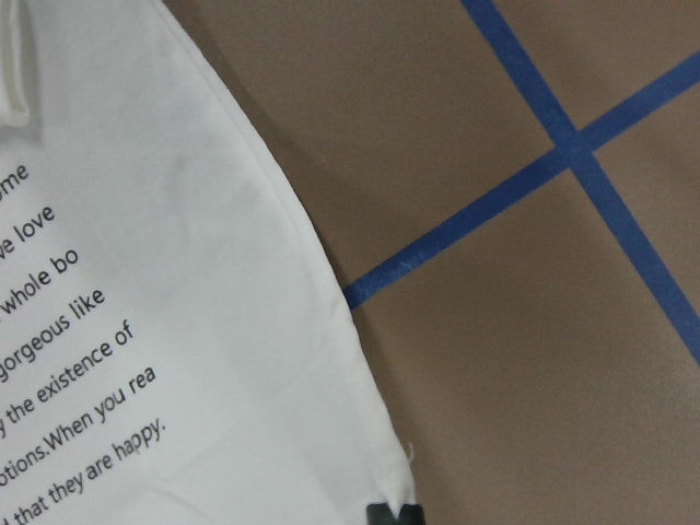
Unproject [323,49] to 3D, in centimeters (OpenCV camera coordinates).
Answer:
(-1.2, -8.8, 21.1)

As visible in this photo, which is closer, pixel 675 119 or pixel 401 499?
pixel 401 499

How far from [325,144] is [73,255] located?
124mm

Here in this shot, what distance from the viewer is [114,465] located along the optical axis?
0.233 m

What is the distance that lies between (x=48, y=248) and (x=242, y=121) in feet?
0.350

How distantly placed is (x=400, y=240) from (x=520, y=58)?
87 millimetres

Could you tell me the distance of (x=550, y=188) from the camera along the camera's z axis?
0.206m

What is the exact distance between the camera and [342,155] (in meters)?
0.215

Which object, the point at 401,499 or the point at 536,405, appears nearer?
the point at 401,499

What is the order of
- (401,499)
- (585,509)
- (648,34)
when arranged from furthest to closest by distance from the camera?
(585,509) > (648,34) > (401,499)

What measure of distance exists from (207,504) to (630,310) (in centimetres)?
20.0

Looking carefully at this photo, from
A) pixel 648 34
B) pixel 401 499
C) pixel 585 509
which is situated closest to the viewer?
pixel 401 499

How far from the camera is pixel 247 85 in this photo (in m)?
0.216

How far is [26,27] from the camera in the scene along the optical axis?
22.0 centimetres

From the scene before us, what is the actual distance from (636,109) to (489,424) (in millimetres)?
142

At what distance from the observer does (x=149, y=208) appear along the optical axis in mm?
220

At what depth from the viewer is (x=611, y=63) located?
19.7cm

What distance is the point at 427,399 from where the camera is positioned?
22.2 centimetres

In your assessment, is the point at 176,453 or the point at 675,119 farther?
the point at 176,453

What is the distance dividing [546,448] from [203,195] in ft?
0.601

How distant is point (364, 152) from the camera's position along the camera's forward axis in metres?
0.214

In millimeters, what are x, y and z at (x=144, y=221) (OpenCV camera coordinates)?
(-90, -17, 221)

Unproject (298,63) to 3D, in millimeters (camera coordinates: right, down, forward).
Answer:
(-22, -83, 213)
